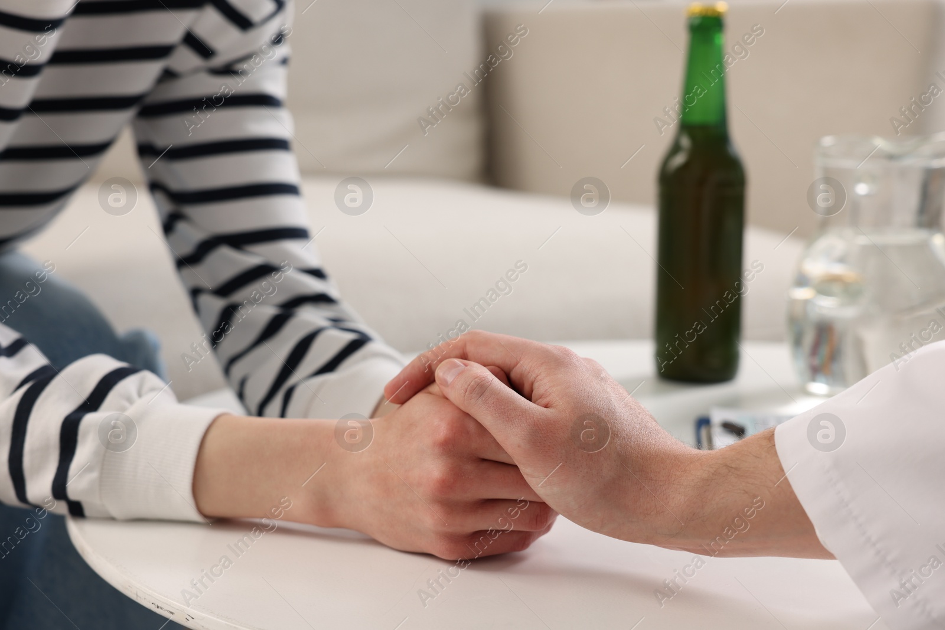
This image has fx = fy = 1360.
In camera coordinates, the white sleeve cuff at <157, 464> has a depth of 79.0 centimetres.
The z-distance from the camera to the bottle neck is 99.6 centimetres.
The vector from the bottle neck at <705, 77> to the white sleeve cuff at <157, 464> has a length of 48.4 centimetres.
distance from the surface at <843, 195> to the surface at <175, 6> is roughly 51.2 centimetres
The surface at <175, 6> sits 101.5 centimetres from the camera.
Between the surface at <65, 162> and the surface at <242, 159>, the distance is 16.7 centimetres.
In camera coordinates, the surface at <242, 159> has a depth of 105.0 centimetres.
